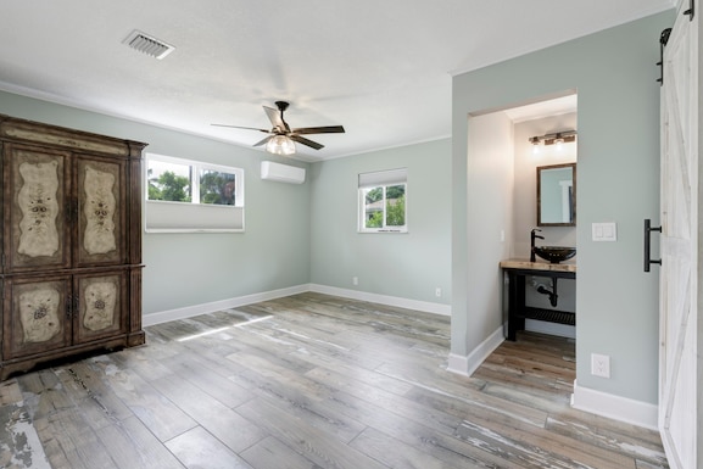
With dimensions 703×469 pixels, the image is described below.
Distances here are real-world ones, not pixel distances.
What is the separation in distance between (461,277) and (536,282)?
163 centimetres

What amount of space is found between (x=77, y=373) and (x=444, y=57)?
158 inches

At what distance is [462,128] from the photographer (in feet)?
9.00

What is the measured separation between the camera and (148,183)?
408cm

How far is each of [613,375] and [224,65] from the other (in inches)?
144

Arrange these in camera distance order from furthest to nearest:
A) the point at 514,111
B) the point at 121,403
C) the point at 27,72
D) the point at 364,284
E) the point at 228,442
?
the point at 364,284, the point at 514,111, the point at 27,72, the point at 121,403, the point at 228,442

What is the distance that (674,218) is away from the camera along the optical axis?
165 centimetres

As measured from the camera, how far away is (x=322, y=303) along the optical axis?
5.24 metres

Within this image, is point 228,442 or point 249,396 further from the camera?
point 249,396

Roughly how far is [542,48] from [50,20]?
338cm

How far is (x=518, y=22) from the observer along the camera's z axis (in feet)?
6.93

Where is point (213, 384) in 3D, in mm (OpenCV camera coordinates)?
(-1095, 1188, 2581)

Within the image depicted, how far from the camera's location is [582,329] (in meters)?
2.25

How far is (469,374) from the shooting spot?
2730 millimetres

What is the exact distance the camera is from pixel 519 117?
3.81 meters

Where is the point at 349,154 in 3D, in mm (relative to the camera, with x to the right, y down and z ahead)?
(-45, -1417, 5654)

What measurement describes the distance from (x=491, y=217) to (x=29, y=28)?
395 cm

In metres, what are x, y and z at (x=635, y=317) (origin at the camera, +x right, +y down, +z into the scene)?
(1.81, 0.53, 2.08)

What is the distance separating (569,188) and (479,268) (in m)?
1.68

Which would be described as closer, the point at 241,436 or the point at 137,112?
the point at 241,436

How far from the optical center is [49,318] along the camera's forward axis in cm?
285

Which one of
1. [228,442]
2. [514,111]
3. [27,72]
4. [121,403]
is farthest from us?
[514,111]
